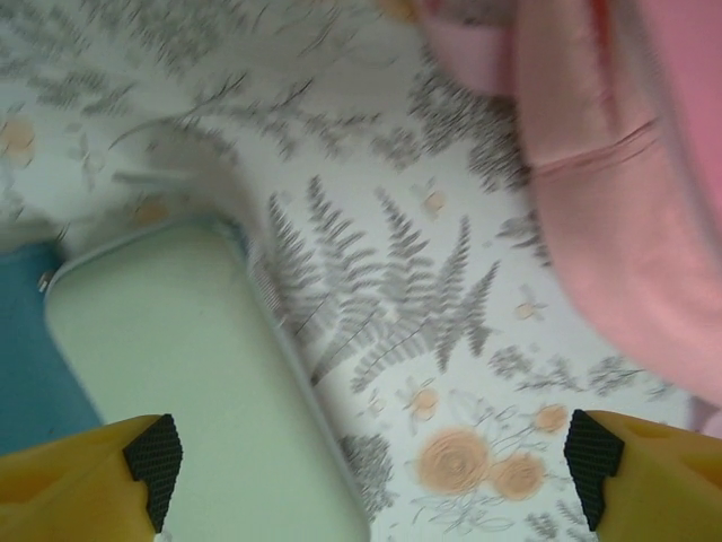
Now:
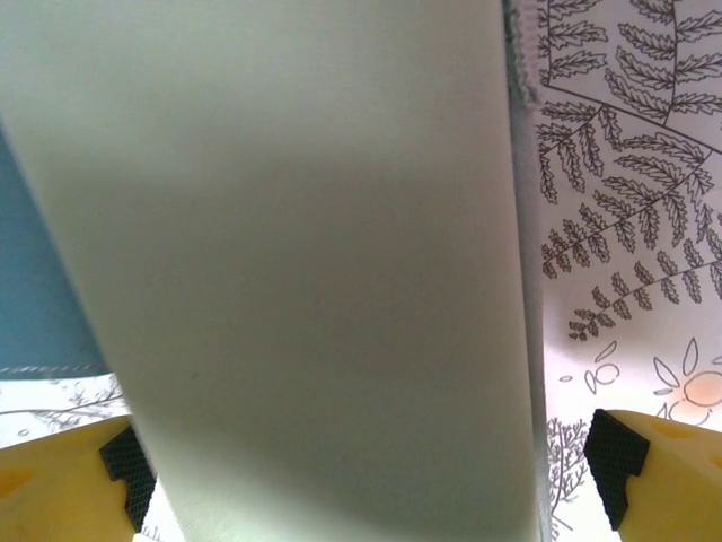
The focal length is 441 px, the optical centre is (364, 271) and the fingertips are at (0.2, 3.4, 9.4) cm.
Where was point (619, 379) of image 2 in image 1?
[385, 407]
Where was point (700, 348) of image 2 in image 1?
[413, 381]
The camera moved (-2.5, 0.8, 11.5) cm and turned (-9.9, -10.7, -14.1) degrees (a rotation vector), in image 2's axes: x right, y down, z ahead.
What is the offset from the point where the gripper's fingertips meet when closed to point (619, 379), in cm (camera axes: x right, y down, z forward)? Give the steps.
In image 1: (385, 407)
Lens distortion: small
With the camera's turn undone = (385, 407) rotated by (9.9, 10.7, 14.1) degrees = (442, 340)
Parallax in x = 442 - 619 = -177 px
Pixels from centre = 442 - 364 = 78 px
Depth = (focal length · move right - pixels from centre · move ahead) / parallax = (441 · (-2.5) - 78 · 11.5) / (-177) = (-1102.5 - 897) / (-177) = -1999.5 / (-177) = 11.3 cm
Right of the camera = (x - centre x) · depth / focal length = (619 - 364) · 11.3 / 441 = 6.5 cm
Down from the camera = (y - centre y) · depth / focal length = (379 - 271) · 11.3 / 441 = 2.8 cm
Offset = (right, down, depth) - fingertips = (6.5, 2.8, 11.3) - (0.2, 3.4, 9.4) = (6.3, -0.6, 1.9) cm
Between the fingers? no
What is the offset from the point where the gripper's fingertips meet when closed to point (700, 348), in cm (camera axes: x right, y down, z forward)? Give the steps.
In image 1: (413, 381)
Lens distortion: small
With the camera's turn undone = (413, 381) rotated by (9.9, 10.7, 14.1) degrees = (476, 324)
Parallax in x = 476 - 700 = -224 px
Pixels from centre = 476 - 364 = 112 px
Depth = (focal length · move right - pixels from centre · move ahead) / parallax = (441 · (-2.5) - 112 · 11.5) / (-224) = (-1102.5 - 1288) / (-224) = -2390.5 / (-224) = 10.7 cm
Right of the camera ≈ 8.3 cm
Down from the camera ≈ 1.9 cm
Offset = (right, down, depth) - fingertips = (8.3, 1.9, 10.7) - (0.2, 3.4, 9.4) = (8.1, -1.5, 1.3) cm
Between the fingers? no
